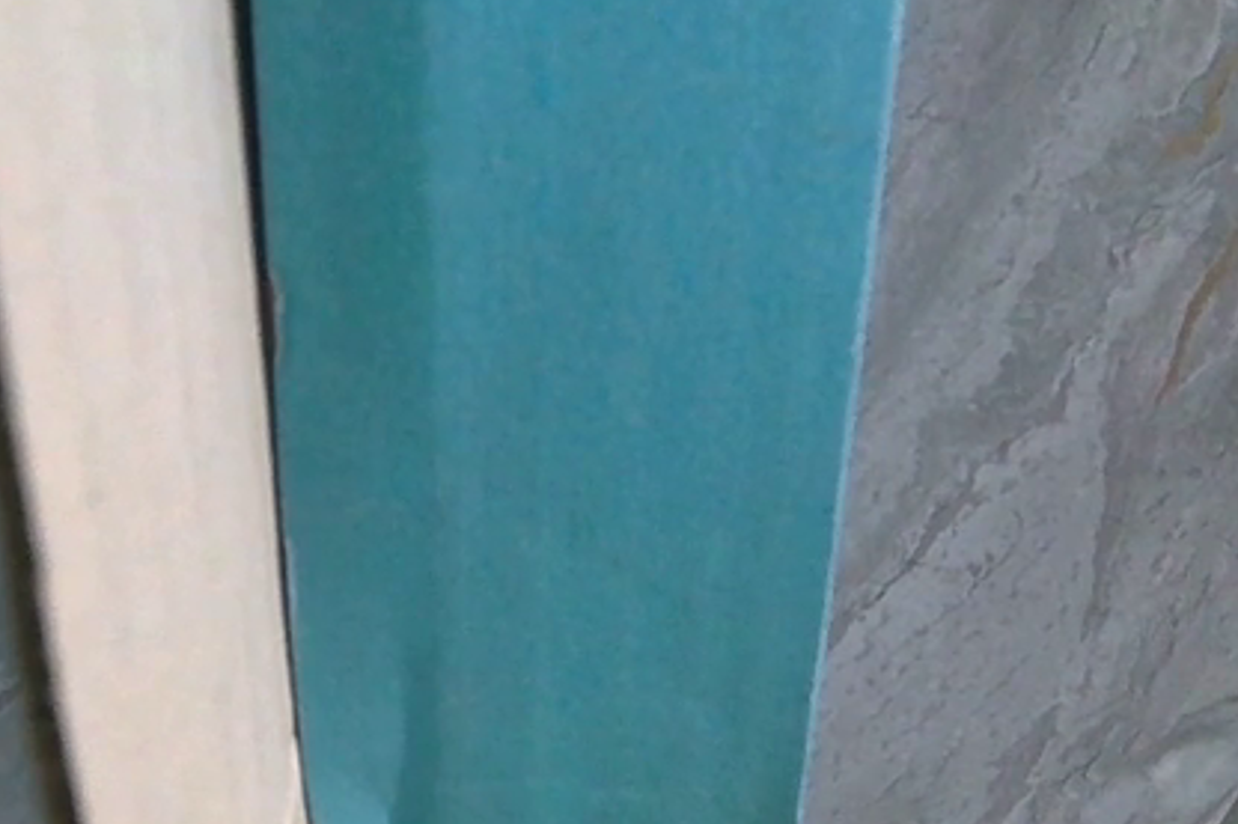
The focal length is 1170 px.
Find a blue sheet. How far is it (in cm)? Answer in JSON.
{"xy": [575, 96], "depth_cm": 5.1}
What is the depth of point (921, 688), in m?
0.220
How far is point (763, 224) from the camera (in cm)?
5.3
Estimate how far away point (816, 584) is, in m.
0.059
